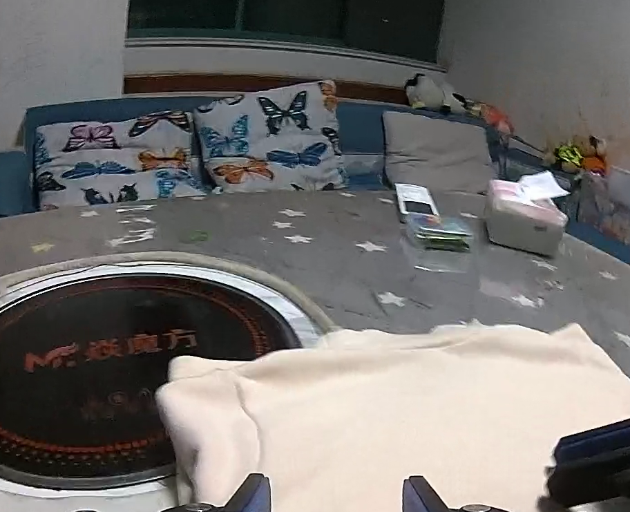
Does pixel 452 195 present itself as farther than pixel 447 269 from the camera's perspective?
Yes

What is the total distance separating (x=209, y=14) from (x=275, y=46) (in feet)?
1.433

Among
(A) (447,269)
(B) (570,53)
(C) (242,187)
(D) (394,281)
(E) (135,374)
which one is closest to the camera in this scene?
(E) (135,374)

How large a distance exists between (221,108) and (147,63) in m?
0.699

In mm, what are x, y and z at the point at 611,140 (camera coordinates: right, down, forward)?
(1409, -630, 2176)

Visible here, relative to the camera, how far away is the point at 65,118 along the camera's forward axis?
1.784 meters

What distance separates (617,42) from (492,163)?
960 mm

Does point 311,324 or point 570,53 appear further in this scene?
point 570,53

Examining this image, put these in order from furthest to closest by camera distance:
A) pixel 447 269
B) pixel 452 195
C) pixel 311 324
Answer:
pixel 452 195, pixel 447 269, pixel 311 324

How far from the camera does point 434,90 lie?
2.542 metres

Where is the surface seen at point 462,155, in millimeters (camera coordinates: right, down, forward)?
(715, -519, 2455)

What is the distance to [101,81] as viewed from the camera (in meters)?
1.934

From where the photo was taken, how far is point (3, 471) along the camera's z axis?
19.3 cm

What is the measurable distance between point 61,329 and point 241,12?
2.822 m

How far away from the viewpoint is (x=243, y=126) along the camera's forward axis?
6.612 ft

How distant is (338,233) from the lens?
53.7 cm

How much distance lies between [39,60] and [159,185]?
798mm

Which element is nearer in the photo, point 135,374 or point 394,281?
point 135,374

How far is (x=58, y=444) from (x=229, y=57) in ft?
8.582

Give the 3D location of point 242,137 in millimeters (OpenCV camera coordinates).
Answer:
(-288, -477, 2009)

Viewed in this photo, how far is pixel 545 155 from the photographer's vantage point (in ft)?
8.040

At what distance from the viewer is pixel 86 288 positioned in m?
0.379

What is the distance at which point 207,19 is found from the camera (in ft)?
8.709
